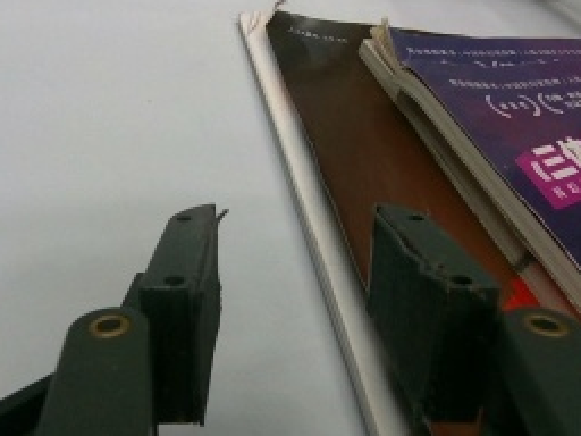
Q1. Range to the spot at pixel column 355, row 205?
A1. Around 17.8 cm.

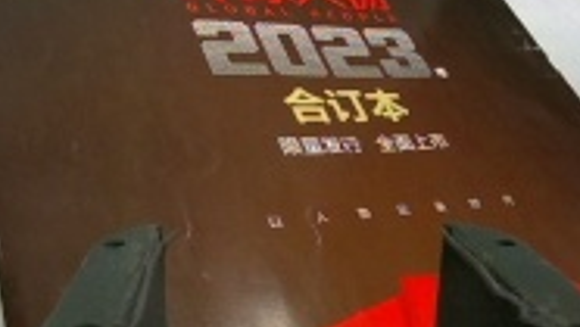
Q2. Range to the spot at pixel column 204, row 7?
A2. Around 20.9 cm.

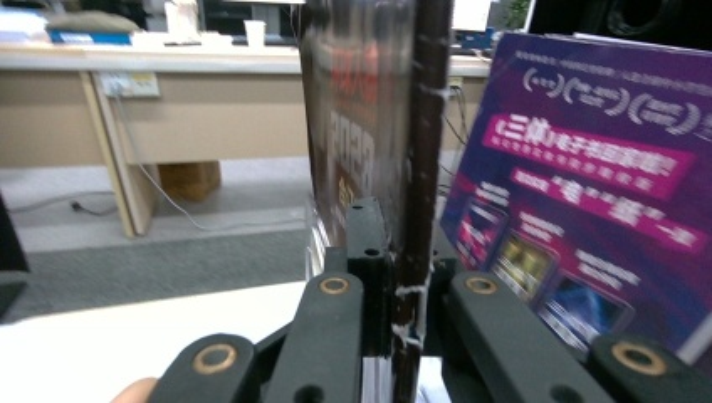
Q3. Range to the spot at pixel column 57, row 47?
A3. Around 116.6 cm.

